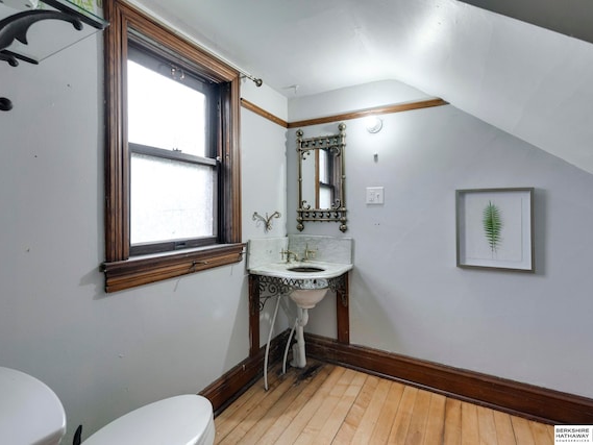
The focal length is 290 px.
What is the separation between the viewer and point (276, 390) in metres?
1.96

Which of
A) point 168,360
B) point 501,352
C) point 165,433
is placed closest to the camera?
point 165,433

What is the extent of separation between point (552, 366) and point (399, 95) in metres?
1.96

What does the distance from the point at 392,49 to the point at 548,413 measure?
2.23 m

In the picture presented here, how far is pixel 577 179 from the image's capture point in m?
1.59

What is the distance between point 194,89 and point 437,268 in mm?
1966

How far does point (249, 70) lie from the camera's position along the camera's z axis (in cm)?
200

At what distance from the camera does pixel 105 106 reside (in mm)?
1203

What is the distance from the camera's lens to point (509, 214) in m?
1.75

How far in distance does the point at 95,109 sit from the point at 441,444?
2.29 metres

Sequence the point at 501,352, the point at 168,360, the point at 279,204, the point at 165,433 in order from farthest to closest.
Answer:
the point at 279,204, the point at 501,352, the point at 168,360, the point at 165,433

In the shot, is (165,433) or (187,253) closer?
(165,433)

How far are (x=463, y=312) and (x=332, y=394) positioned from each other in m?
1.02

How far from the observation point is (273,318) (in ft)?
7.36

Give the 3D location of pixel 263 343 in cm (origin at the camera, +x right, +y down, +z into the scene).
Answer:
(-26, 93, 219)

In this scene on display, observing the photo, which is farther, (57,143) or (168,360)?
(168,360)

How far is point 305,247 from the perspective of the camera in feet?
7.93

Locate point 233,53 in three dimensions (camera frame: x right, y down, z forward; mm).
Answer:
(-392, -1056, 1789)

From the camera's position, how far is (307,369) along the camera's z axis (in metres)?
2.22

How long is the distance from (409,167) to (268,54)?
120 centimetres

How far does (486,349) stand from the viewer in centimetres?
184

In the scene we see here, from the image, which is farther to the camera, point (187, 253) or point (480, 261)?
point (480, 261)

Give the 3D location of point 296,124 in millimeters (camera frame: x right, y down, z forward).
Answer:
(-2, -840, 2455)
